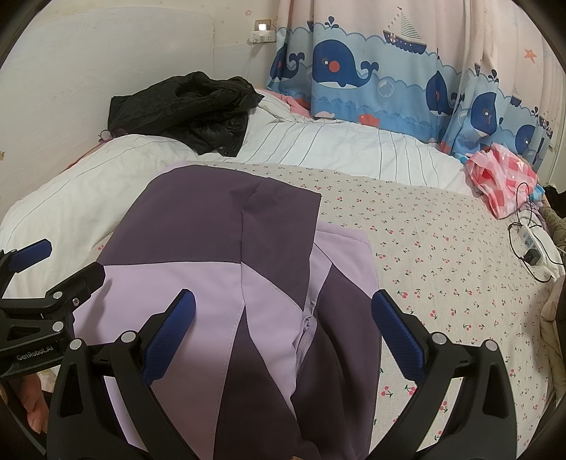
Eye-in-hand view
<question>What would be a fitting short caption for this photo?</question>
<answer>Gripper over folded clothing on a bed</answer>
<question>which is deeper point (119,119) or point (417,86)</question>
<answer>Point (417,86).</answer>
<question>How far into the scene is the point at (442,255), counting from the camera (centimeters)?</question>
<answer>36.8 cm.</answer>
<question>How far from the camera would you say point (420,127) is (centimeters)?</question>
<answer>81.1 cm.</answer>
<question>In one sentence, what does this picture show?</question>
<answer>It shows a black gripper in front of a folded two-tone garment on a bed, with a whale-patterned curtain in the background.</answer>
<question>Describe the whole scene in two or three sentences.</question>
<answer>A black gripper reaches over a folded garment in dark purple-brown and pale lilac, lying on a bed with a small-patterned sheet. Behind it are white bedding and a bunched-up black cloth, with a pink bundle and some black cable to the right. A curtain with blue whales hangs at the back of the room.</answer>
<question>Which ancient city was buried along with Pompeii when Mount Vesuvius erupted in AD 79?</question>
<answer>Herculaneum</answer>
